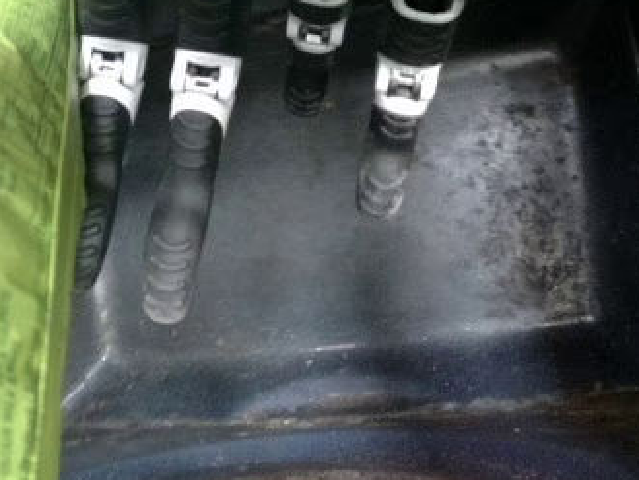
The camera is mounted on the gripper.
Give me the depth of pixel 564,78. (Unit: meters) Roughly 0.315 meters.
depth check: pixel 634,76 vs pixel 288,129, which is farther Pixel 288,129.
Which one is more distant from the lens: pixel 463,444 or pixel 537,103? Pixel 537,103.
